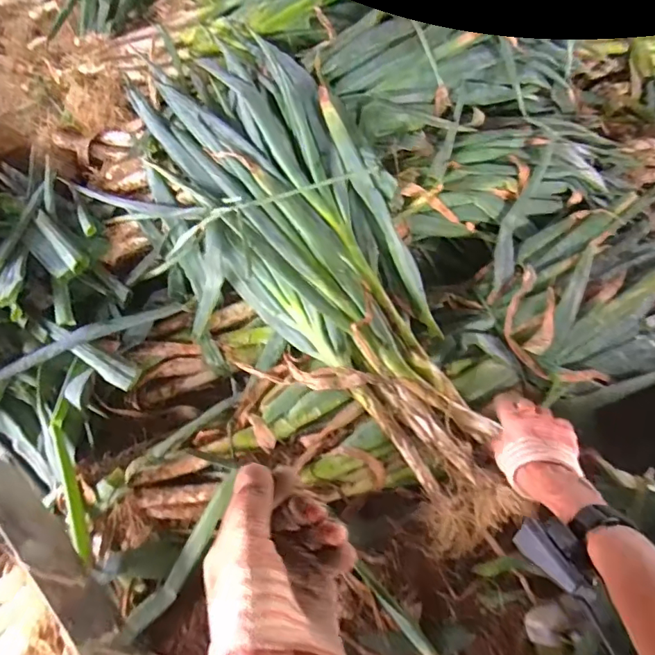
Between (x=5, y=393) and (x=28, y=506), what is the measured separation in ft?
0.983

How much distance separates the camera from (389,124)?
0.785 meters

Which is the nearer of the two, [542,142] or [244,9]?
[542,142]

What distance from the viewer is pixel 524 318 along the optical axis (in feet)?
2.355

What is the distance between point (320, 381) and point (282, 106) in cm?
45.2

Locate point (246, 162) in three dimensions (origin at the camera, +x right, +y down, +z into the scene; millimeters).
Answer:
(-129, -263, 747)

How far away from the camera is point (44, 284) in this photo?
74.9cm

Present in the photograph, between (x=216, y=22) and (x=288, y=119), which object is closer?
(x=288, y=119)

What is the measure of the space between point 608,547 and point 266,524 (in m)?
0.276

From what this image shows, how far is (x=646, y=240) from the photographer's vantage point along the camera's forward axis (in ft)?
2.749

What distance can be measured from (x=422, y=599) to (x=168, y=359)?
537mm

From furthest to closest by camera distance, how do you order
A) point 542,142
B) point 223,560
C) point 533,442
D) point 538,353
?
point 542,142 > point 538,353 > point 533,442 > point 223,560

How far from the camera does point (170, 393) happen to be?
78.3 cm

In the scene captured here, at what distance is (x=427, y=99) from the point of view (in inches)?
31.35

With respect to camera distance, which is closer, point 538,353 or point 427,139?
point 538,353

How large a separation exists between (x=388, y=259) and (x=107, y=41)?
2.442ft

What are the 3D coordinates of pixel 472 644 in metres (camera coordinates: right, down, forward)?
(0.195, 0.426, 0.630)

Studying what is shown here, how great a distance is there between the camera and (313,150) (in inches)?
29.58

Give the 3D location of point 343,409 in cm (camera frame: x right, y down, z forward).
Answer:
(2.3, 12.3, 69.9)

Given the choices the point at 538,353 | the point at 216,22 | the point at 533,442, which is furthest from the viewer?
the point at 216,22

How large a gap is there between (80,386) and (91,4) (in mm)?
883

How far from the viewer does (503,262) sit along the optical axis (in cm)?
76.3

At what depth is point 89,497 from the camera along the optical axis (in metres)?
0.654
